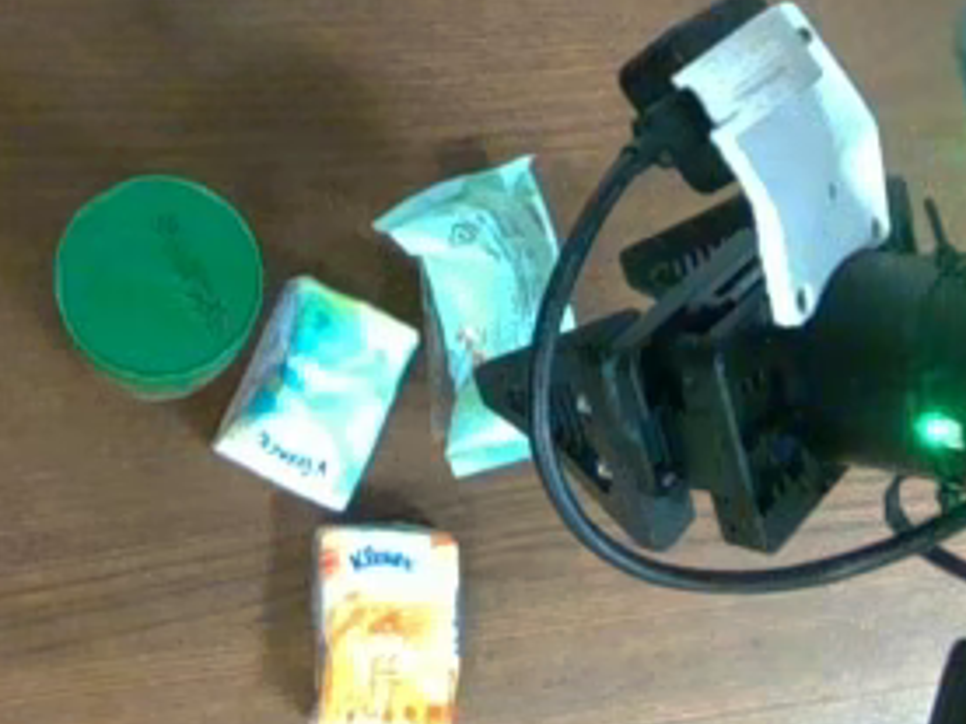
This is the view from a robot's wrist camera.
Question: If the arms must not cross, with one working from the image's left and the other from its right, which object goes to the right arm, the teal packet at pixel (470,225) or the green screw lid?
Answer: the teal packet

Question: On a slide of this picture viewed from its printed side, which way from the teal packet at pixel (470,225) is the green screw lid, right or left?
Answer: left

